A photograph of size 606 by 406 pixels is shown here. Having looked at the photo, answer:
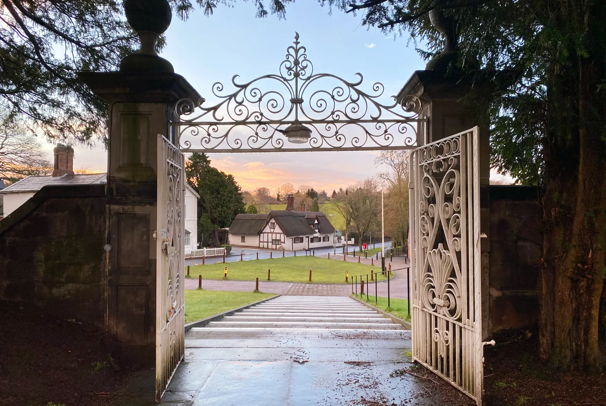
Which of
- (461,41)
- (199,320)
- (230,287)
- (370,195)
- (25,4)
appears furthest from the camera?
(370,195)

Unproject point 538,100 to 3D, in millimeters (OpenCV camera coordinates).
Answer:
(2080, -907, 3242)

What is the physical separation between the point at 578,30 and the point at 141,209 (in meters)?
4.11

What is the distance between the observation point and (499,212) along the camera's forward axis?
12.2ft

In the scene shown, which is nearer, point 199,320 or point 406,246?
point 199,320

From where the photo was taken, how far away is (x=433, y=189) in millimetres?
3488

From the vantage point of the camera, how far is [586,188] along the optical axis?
3041 mm

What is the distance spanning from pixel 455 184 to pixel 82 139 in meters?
5.19

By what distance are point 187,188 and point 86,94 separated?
2500 cm

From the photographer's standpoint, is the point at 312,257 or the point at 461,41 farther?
the point at 312,257

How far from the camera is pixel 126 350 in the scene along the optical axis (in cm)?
374

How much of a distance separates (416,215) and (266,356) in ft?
7.23

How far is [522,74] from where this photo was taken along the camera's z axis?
10.7 feet

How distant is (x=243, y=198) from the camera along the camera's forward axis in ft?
138

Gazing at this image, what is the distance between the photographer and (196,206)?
31.1 m

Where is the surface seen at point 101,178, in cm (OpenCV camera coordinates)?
(-956, -116, 1738)

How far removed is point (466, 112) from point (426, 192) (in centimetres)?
93

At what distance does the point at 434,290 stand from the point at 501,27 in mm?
2438

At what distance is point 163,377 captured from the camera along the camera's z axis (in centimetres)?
311

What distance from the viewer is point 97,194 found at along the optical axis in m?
3.80

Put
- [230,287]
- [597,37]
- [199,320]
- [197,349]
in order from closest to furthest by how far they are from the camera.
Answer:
[597,37] < [197,349] < [199,320] < [230,287]

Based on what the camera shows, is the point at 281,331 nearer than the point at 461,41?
No

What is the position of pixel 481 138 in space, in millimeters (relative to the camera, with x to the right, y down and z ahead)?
(1782, -641, 3662)
